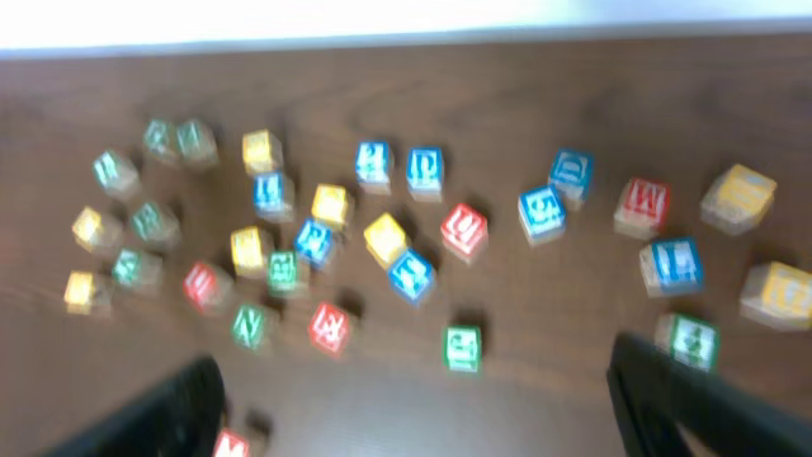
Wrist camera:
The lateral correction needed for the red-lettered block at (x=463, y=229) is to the right.
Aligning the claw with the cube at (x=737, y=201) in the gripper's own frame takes 0.256 m right and 0.041 m down.
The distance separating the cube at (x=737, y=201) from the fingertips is 0.342 m.
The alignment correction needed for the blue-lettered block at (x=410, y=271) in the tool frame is 0.006 m right and 0.112 m down.
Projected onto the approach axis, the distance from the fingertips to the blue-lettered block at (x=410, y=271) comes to 0.236 m.
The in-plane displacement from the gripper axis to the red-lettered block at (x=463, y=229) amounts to 0.052 m right and 0.079 m down.
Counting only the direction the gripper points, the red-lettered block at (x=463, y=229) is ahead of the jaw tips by 0.252 m.
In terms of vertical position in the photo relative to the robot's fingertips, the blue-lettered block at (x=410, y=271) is further up.
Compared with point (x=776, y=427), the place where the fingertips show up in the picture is higher.
